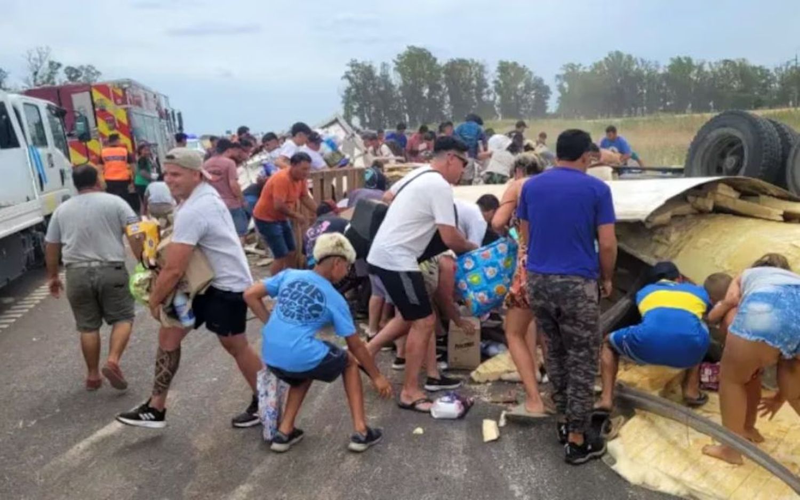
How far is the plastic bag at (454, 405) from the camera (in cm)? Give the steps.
Opposite edges: (431, 405), (472, 405)
Physical size ~ 26.3 cm
Size in pixels = 472 - 431 = 41 px
Focal length ~ 680 px
Distance = focal length * physical size / size in pixels = 680 * 26.3 / 41 = 436.2 cm
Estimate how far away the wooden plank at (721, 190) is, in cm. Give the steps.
Opposite edges: (706, 186), (740, 193)
Physical size ~ 27.1 cm
Size in pixels = sqrt((740 - 706)**2 + (193 - 186)**2) = 35 px
Distance = focal length * physical size / size in pixels = 680 * 27.1 / 35 = 526.5 cm
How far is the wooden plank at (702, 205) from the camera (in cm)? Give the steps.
Opposite edges: (687, 199), (714, 201)
Physical size ~ 20.9 cm
Size in pixels = sqrt((714 - 687)**2 + (201 - 199)**2) = 27 px
Distance = focal length * physical size / size in pixels = 680 * 20.9 / 27 = 526.4 cm
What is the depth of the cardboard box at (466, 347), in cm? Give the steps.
Opposite edges: (468, 317), (468, 371)
Physical size ~ 41.3 cm
Size in pixels = 371 - 317 = 54 px
Distance = focal length * physical size / size in pixels = 680 * 41.3 / 54 = 520.1 cm
